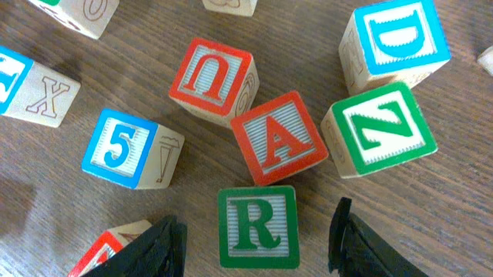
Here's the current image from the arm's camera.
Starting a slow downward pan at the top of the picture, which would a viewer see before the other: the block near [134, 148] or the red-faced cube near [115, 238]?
the block

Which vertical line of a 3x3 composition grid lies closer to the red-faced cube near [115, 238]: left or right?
left

